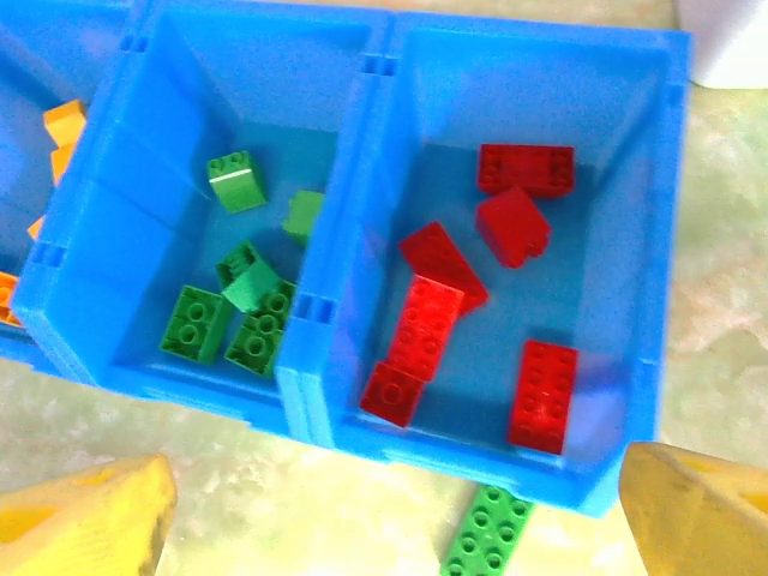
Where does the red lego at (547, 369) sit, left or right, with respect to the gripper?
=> Right
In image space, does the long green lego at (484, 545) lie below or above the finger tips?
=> Below
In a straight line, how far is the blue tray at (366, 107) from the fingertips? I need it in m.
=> 0.200 metres
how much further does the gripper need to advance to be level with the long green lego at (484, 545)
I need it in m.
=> 0.111 metres
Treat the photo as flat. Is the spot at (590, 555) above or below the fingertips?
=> Below
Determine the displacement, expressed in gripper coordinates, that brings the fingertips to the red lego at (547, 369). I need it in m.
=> Right by 0.096 metres, down by 0.091 metres, forward by 0.168 metres
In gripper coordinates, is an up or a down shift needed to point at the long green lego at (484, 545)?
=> Down
